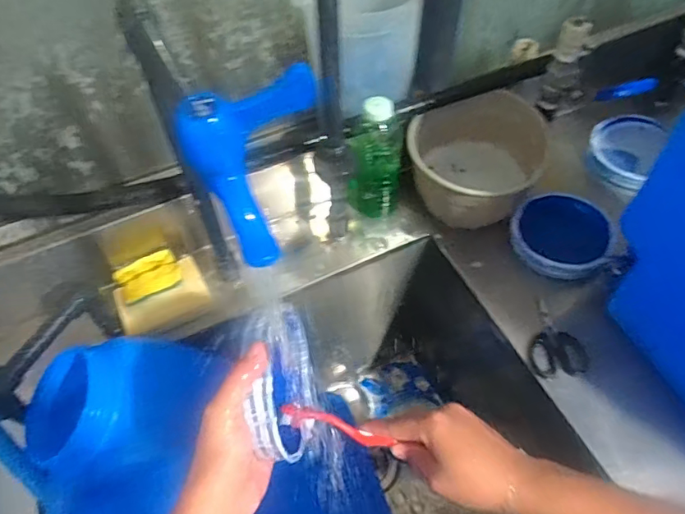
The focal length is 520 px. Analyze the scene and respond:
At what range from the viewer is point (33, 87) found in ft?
1.94

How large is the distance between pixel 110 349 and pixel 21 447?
123 mm

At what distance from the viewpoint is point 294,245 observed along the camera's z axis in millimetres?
688

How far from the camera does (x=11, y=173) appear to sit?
0.66m

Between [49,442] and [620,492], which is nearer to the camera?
[620,492]

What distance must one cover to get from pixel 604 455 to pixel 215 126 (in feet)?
1.65

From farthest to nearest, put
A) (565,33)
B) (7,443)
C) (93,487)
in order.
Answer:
(565,33), (7,443), (93,487)

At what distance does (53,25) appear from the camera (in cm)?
56.0

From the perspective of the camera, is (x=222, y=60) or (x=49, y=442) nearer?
(x=49, y=442)

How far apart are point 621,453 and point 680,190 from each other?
263 mm

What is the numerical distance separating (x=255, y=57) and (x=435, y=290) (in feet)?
1.72

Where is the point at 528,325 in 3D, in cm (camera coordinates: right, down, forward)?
(21.7, 8.0, 60.6)

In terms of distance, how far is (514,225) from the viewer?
66.2 cm

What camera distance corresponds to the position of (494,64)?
796mm

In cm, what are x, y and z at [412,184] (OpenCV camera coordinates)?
(9.4, -9.7, 69.1)

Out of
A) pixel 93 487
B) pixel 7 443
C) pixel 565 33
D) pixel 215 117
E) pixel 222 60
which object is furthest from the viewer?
pixel 222 60

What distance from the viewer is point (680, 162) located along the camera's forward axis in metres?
0.45

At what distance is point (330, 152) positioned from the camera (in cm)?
56.6

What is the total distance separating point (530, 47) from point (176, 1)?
46.8 cm

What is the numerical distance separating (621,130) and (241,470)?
2.247 feet

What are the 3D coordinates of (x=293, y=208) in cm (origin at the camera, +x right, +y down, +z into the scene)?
(-6.8, -6.8, 72.2)

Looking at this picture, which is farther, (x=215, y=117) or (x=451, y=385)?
(x=451, y=385)

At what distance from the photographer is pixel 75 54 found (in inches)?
23.10
